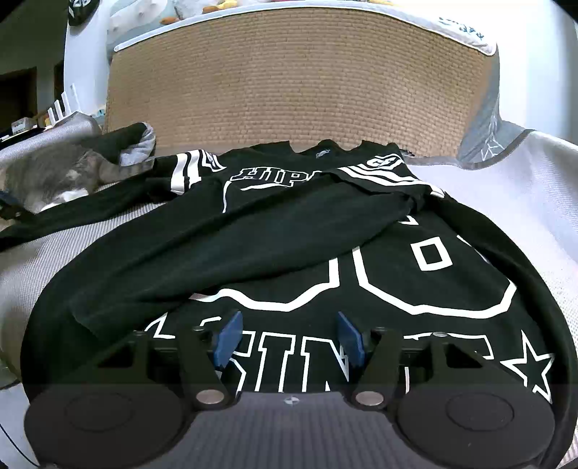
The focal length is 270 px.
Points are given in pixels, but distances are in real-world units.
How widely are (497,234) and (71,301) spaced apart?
0.377 m

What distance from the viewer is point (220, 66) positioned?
52.8 cm

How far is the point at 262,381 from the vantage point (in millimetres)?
119

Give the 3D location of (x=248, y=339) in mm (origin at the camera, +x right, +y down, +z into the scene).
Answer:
(-22, 46, 142)

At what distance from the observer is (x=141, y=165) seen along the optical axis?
472 mm

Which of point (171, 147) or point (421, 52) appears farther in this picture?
point (171, 147)

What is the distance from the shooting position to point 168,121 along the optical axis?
0.604 m

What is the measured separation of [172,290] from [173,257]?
0.053 m

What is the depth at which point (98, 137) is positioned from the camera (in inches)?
20.27

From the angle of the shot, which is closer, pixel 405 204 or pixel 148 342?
pixel 148 342

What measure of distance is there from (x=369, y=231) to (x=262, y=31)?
582 millimetres

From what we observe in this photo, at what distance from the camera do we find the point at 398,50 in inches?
17.45

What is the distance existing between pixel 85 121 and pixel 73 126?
0.046 metres

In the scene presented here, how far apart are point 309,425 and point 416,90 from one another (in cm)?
66.3

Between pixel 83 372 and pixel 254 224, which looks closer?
pixel 83 372

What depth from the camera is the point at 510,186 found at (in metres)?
0.374

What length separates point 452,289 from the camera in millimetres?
169

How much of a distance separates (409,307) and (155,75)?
80.3 cm

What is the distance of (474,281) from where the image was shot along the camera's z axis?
0.171 m

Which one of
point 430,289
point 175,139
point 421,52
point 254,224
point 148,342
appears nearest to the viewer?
point 148,342

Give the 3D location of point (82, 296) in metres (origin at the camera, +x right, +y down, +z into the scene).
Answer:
(-0.158, 0.031, 0.161)

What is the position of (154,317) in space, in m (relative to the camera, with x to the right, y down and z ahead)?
(-0.086, 0.040, 0.156)

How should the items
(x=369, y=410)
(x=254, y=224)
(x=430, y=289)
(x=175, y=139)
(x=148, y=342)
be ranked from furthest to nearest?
(x=175, y=139)
(x=254, y=224)
(x=430, y=289)
(x=148, y=342)
(x=369, y=410)
